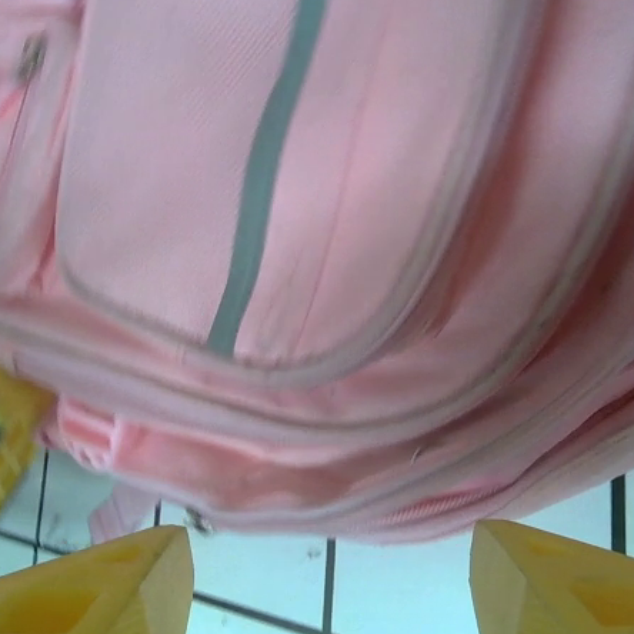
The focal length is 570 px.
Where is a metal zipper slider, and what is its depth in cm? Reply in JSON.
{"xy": [34, 46], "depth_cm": 22.4}
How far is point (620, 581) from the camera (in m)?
0.070
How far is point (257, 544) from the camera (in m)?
0.237
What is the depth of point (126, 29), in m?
0.183
